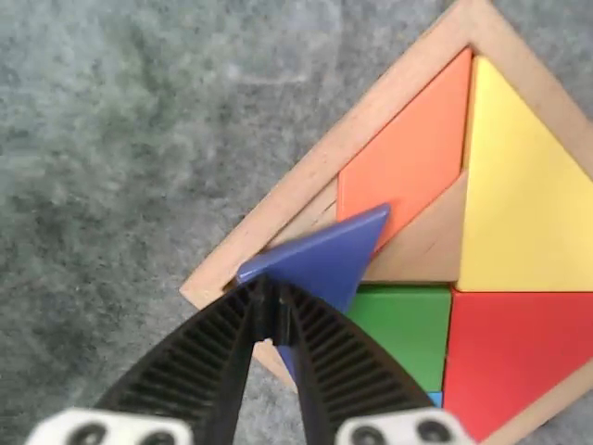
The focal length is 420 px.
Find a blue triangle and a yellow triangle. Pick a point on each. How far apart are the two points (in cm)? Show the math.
Blue triangle: pixel (325, 255), depth ≈ 12.6 cm
Yellow triangle: pixel (519, 185), depth ≈ 12.4 cm
Offset in the image plane ≈ 6.0 cm
Depth offset = 12.6 − 12.4 = 0.2 cm
Distance = √(offset in the image plane² + depth offset²) = √(6.0² + 0.2²) = 6.0 cm
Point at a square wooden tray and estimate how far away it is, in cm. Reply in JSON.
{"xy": [306, 177], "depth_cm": 12.7}
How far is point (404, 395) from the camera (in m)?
0.083
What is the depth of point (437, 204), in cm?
12.8
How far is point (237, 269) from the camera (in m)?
0.137
